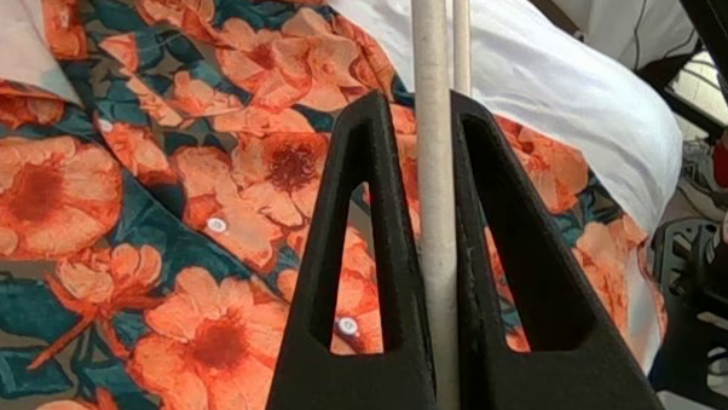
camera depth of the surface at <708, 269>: 64.4 centimetres
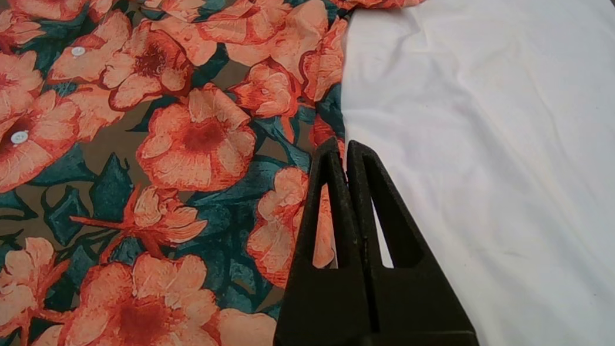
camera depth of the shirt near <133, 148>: 31.6 centimetres
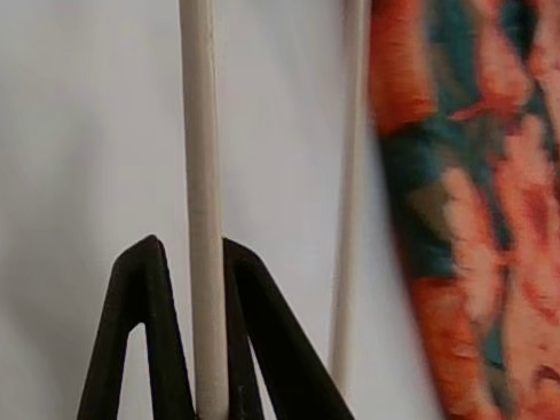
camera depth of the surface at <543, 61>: 48.5 centimetres
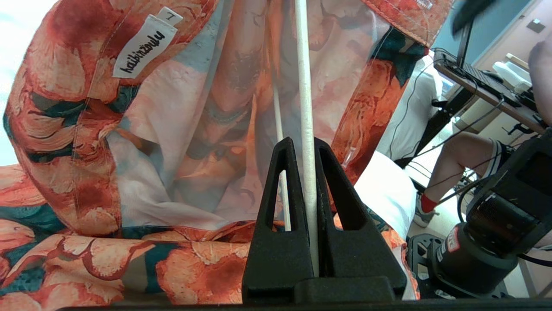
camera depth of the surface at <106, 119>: 17.4 centimetres
